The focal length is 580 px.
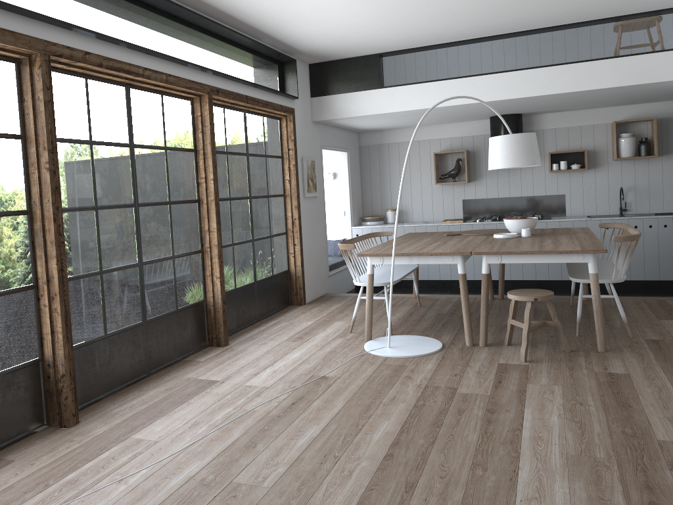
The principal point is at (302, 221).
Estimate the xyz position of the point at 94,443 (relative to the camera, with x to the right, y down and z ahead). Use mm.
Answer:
(-1125, 1204, 3150)

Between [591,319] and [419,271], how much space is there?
3048 millimetres

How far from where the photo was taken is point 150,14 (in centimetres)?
445

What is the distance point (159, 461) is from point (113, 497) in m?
0.34

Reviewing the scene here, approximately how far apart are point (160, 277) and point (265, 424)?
1.66m

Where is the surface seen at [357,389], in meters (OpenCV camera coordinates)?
(0.36, 1.08, 3.74)

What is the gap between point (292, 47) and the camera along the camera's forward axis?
620 cm

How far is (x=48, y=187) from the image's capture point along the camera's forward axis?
10.9ft

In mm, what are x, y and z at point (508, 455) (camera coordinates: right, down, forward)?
(966, 1096, 2721)

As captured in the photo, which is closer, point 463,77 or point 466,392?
point 466,392

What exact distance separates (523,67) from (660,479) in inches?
187

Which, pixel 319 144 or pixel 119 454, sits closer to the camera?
pixel 119 454

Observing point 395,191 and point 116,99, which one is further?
point 395,191

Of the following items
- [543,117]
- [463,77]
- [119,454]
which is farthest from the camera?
[543,117]

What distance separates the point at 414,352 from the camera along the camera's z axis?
175 inches

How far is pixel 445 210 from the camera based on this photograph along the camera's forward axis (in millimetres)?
8427

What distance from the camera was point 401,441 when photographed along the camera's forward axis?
2.94m

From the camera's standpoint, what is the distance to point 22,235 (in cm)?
331

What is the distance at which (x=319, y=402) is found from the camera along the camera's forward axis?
140 inches

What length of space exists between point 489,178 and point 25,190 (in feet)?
21.1

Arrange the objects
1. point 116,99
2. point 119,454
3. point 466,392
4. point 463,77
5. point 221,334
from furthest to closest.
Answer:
1. point 463,77
2. point 221,334
3. point 116,99
4. point 466,392
5. point 119,454

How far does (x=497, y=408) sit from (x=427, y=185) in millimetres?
5488

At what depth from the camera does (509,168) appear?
5434 millimetres
